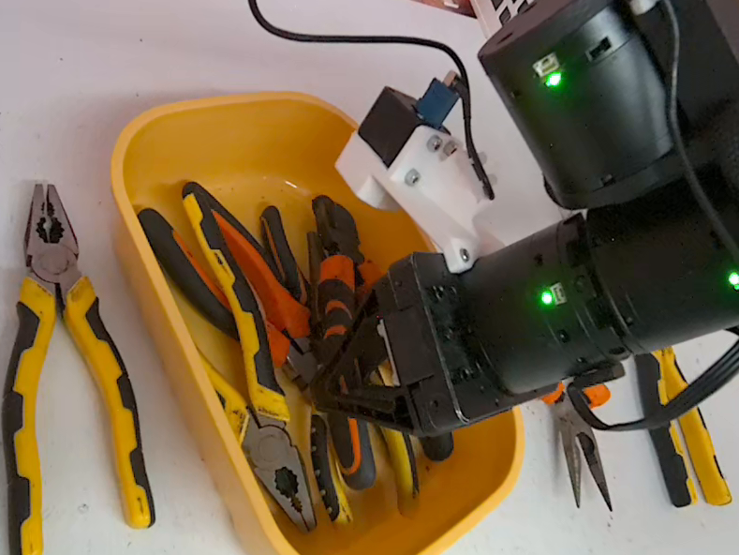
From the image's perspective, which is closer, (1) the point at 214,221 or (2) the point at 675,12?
(2) the point at 675,12

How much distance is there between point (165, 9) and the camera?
17.56 inches

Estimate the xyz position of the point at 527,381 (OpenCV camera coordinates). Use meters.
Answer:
(0.066, 0.041, 0.264)

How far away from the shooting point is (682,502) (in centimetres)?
46.0

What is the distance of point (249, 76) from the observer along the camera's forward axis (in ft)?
1.499

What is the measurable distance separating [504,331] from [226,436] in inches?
4.94

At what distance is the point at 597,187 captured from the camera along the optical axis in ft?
0.693

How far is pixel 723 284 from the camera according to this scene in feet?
0.696

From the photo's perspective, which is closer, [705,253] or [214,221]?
[705,253]

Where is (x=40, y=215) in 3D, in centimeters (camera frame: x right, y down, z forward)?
(-16.8, -2.9, 31.6)

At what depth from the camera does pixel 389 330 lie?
0.281 m

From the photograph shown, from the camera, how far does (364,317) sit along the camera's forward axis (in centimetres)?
31.2

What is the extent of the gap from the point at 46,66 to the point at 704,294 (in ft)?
1.216

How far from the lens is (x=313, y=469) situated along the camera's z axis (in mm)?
336

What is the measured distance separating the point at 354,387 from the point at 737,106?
0.200 meters

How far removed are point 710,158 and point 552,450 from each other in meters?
0.276

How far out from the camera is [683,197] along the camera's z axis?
0.708ft

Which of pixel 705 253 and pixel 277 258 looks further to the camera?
pixel 277 258

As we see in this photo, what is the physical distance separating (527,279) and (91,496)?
0.215 metres

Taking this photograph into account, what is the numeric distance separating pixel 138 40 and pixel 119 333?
0.663ft

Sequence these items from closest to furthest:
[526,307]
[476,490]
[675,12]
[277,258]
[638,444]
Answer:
1. [675,12]
2. [526,307]
3. [476,490]
4. [277,258]
5. [638,444]

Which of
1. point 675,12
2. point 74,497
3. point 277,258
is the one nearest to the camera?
point 675,12

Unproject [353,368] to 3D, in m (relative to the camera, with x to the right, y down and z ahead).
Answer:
(-0.009, 0.044, 0.320)
